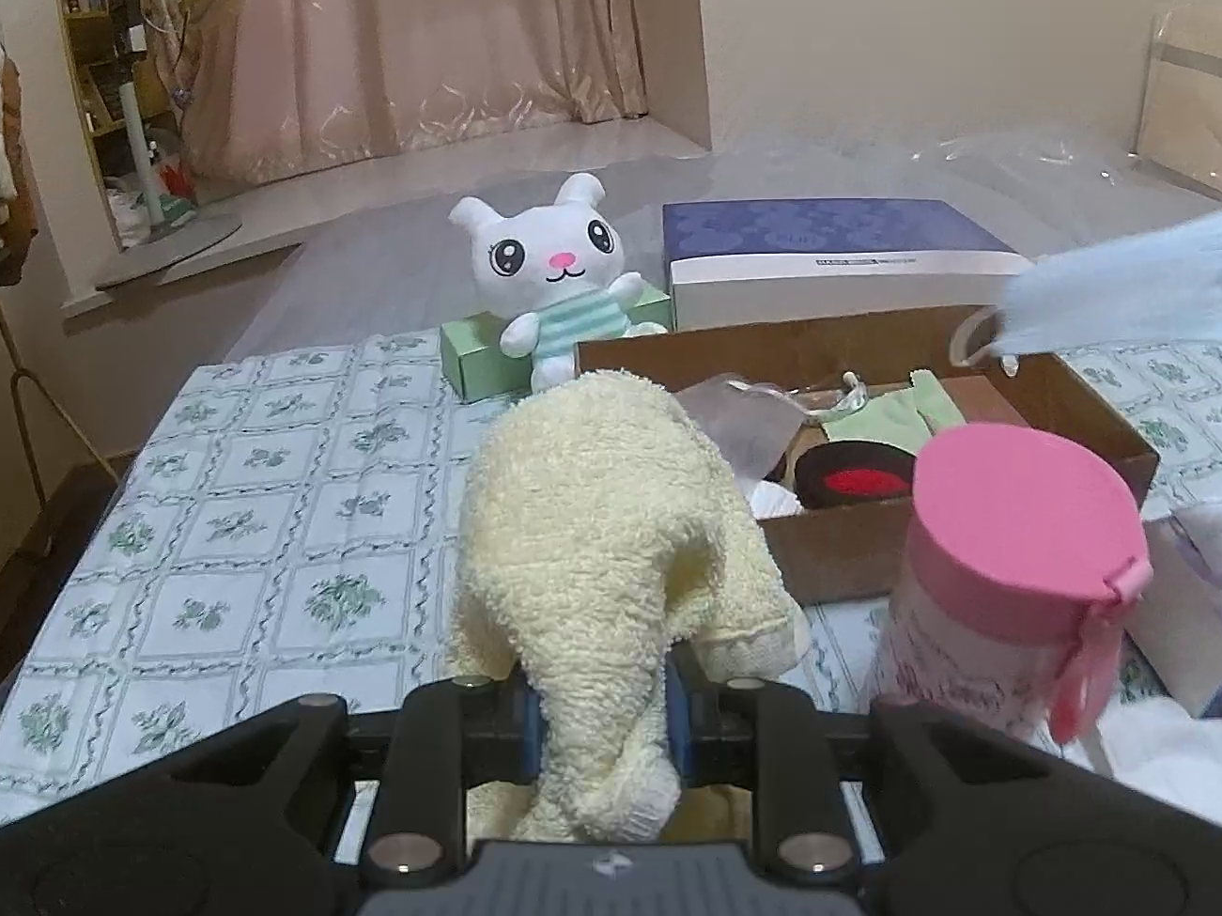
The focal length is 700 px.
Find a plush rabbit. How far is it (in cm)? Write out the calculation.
Pixel: (548, 270)
Edge pixels: (486, 302), (622, 244)
Span in pixels = sqrt((622 - 486)**2 + (302 - 244)**2) = 148 px
Physical span ~ 11.5 cm
Distance from the camera = focal length * physical span / span in pixels = 700 * 11.5 / 148 = 54.4 cm
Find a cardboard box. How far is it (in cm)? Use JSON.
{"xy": [741, 261], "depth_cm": 60.5}
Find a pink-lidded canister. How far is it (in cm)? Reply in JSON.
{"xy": [1023, 570], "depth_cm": 18.9}
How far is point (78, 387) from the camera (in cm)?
130.8
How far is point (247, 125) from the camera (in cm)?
170.3
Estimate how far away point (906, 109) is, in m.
1.271
